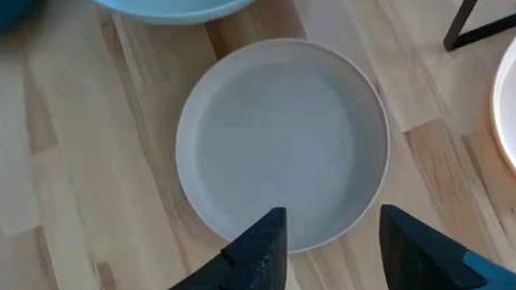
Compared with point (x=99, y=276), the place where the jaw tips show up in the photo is higher.
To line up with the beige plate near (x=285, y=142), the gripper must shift left.
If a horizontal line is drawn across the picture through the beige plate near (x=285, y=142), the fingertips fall below it.
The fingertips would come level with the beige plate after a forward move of 21.6 cm.
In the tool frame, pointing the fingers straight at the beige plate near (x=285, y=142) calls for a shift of 2.5 cm to the left and 4.4 cm down.
